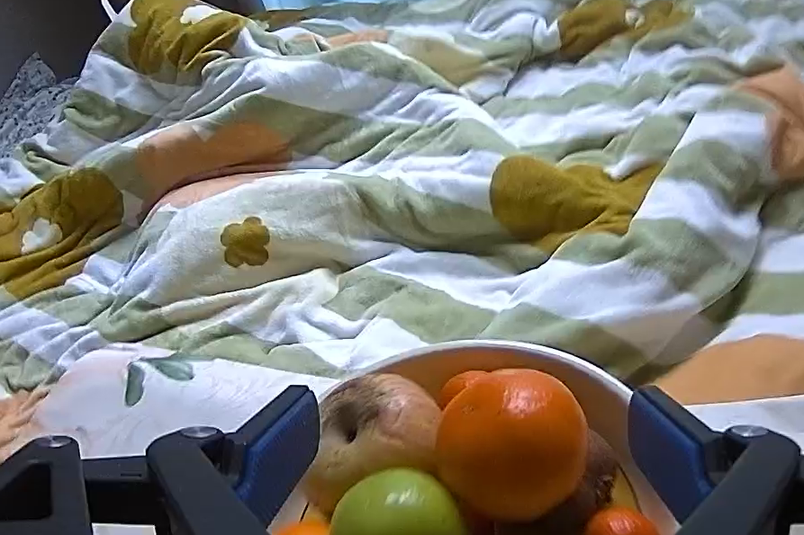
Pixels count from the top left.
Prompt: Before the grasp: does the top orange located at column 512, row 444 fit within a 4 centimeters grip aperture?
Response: no

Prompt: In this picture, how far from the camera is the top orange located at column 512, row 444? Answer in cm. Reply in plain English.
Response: Depth: 21.7 centimeters.

